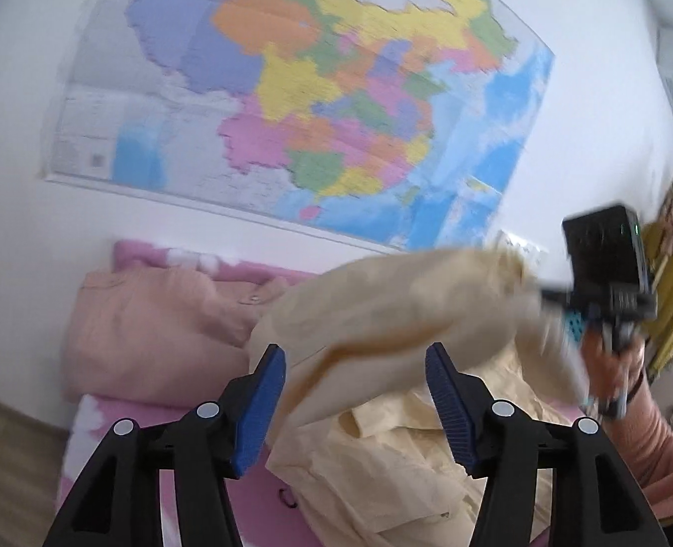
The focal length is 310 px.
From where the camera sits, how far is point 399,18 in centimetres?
38.7

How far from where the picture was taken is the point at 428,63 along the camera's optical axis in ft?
1.433

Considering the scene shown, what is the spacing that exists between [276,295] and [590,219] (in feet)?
1.433

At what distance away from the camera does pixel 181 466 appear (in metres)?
0.052

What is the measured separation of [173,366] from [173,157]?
1.049ft

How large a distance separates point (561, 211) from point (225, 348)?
2.945 feet

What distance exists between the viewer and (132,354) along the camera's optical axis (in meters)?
0.290

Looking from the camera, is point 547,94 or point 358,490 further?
point 547,94

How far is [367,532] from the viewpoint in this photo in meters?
0.198

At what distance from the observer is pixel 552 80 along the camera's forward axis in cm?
49.5

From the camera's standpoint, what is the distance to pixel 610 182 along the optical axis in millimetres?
713

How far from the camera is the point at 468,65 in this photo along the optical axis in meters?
0.449

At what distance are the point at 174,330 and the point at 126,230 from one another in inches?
9.49

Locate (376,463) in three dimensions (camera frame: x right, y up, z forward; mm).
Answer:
(38, -189, 262)

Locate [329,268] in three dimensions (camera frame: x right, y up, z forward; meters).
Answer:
(-0.014, 0.010, 0.585)

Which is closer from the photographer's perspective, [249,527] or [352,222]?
[249,527]

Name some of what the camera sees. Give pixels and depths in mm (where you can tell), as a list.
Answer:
- cream garment [394,330]
- pink floral bed [86,444]
- peach pillow [155,330]: 329 mm
- wall map [304,101]: 446 mm

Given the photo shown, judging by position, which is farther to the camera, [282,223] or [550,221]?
[550,221]
